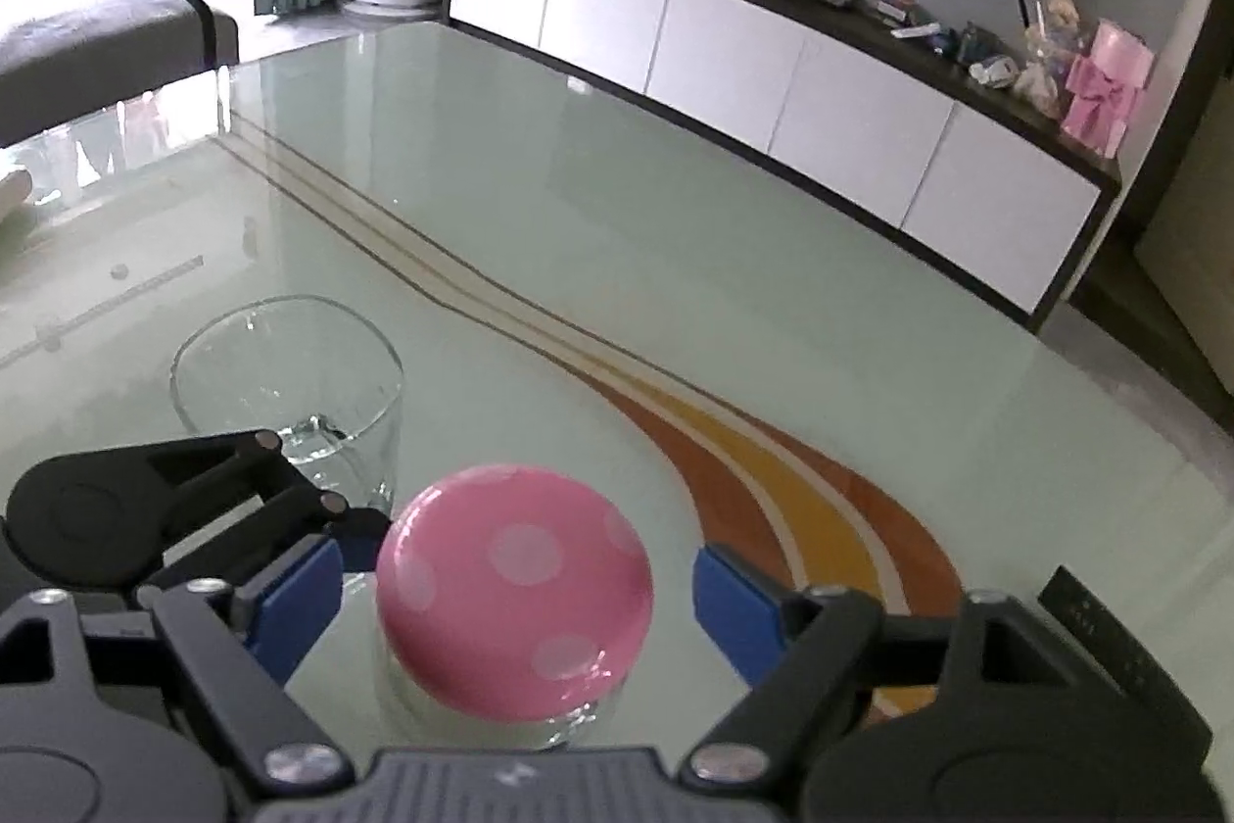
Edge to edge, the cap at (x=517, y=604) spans 5.4 cm.
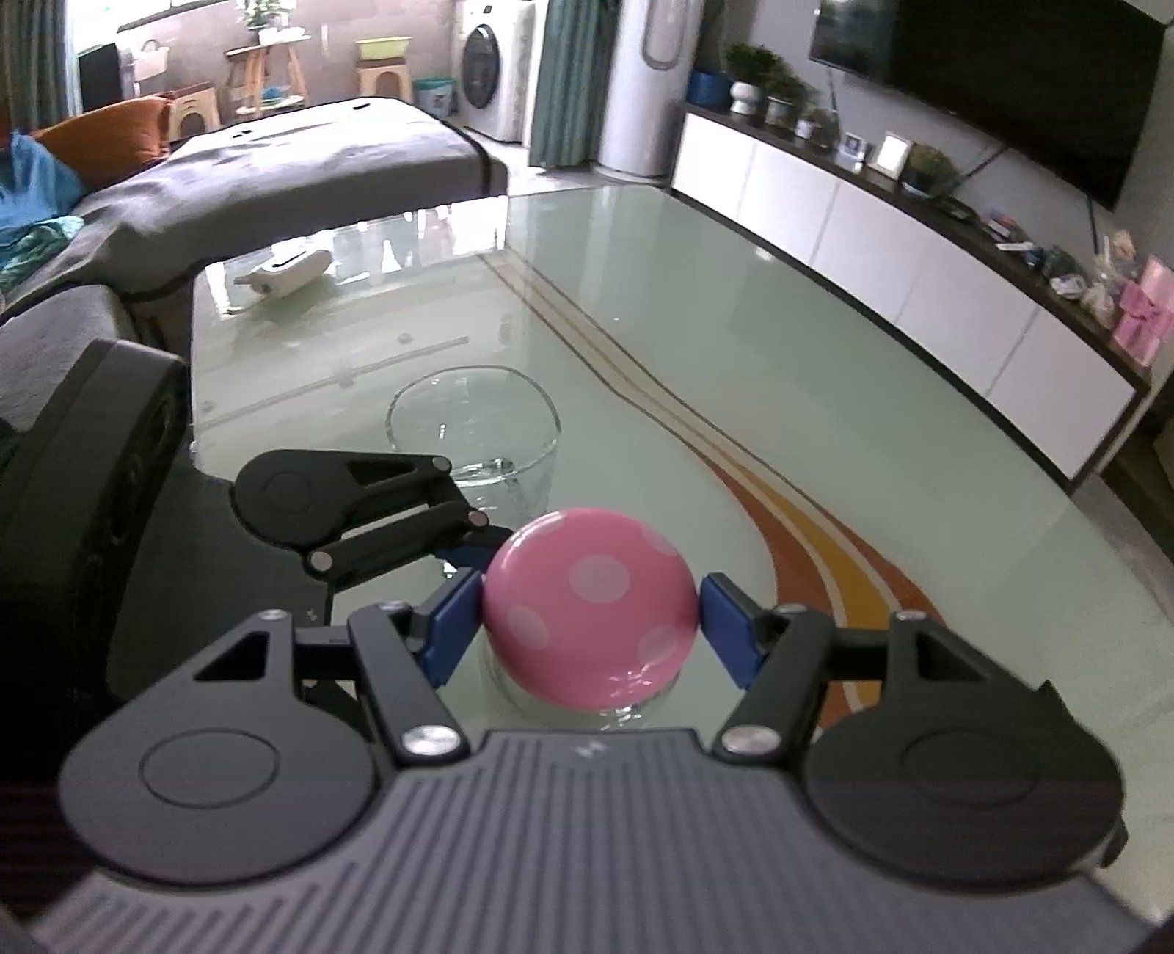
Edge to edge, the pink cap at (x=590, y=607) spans 5.5 cm.
